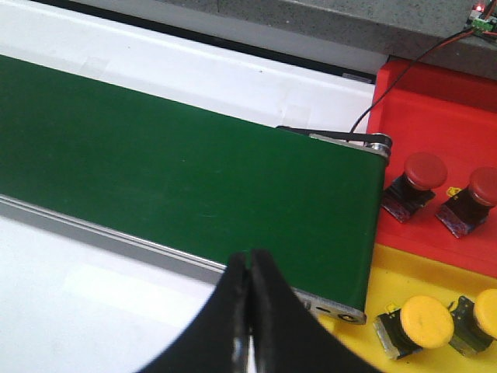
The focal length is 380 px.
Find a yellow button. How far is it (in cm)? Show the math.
Location: (427, 322)
Endpoints: (410, 338), (443, 306)
Apparent span = sqrt((443 - 410)^2 + (338 - 306)^2) = 46 px
Real span: about 3.6 cm
Distance = focal length * real span / apparent span = 380 * 3.6 / 46 = 29.7 cm
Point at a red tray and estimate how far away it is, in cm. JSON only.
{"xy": [439, 112], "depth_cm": 48.0}
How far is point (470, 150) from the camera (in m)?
0.451
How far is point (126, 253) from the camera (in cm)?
38.2
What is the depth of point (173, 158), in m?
0.358
